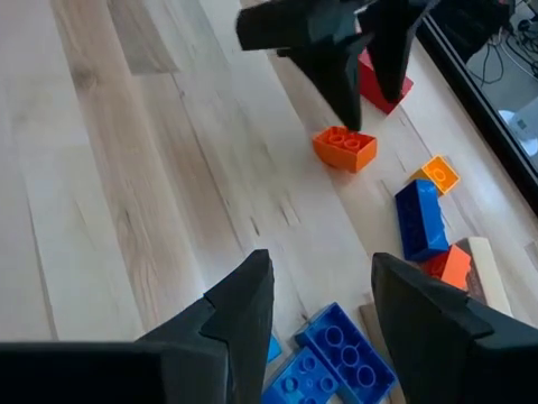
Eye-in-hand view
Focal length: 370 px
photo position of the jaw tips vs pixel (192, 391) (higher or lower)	Higher
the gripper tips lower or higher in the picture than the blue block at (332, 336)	Higher
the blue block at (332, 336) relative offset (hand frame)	Right by 17 millimetres, then down by 114 millimetres, then forward by 103 millimetres
